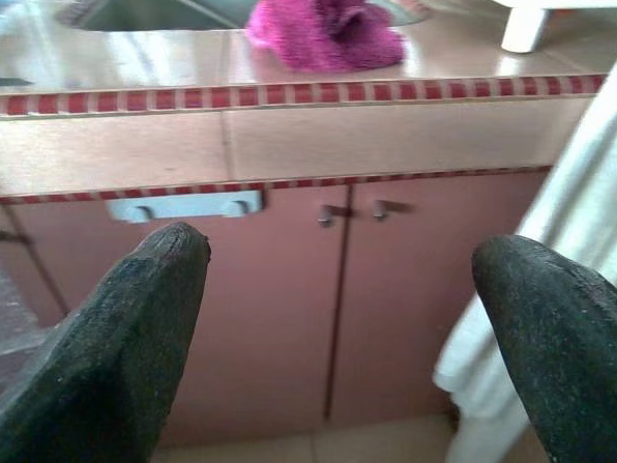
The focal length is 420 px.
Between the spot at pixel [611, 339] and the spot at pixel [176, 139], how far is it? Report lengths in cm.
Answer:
29.5 centimeters
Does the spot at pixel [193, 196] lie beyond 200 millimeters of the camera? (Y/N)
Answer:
Y
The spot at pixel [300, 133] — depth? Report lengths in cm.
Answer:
The spot at pixel [300, 133] sits about 31.7 centimeters away.
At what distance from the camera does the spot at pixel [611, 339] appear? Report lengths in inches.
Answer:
Approximately 2.5 inches.
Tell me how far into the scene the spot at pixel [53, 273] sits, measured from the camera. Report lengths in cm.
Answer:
Its depth is about 43.7 centimeters.
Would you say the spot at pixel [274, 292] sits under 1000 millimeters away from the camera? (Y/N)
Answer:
Y
